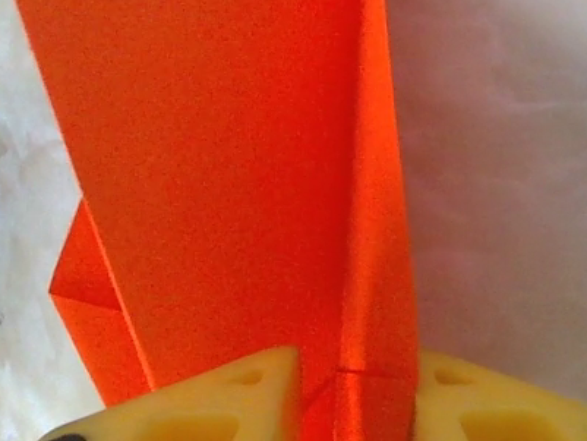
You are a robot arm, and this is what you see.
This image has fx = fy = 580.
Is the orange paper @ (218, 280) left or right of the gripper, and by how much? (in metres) Left by 0.023 m
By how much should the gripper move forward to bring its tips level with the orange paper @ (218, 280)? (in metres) 0.012 m
